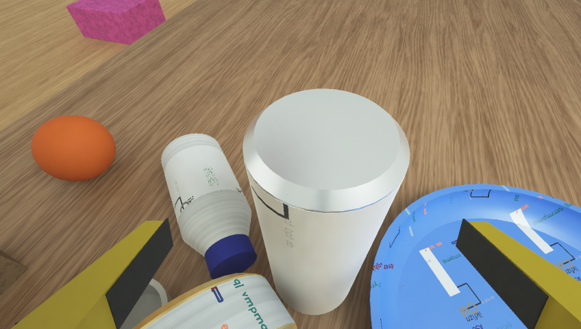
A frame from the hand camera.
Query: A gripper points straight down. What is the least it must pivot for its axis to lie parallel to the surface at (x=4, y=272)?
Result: Approximately 0°.
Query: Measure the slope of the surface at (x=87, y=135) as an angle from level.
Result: Approximately 51°.
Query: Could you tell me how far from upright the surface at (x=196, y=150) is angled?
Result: Approximately 77°.
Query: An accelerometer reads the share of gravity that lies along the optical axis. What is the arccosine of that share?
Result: Approximately 40°.
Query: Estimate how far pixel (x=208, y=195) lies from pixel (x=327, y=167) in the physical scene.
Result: Approximately 11.8 centimeters.
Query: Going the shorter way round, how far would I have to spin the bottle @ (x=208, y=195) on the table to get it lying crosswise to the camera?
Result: Approximately 62°.
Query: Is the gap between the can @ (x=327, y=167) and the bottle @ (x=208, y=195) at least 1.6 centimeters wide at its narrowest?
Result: No.
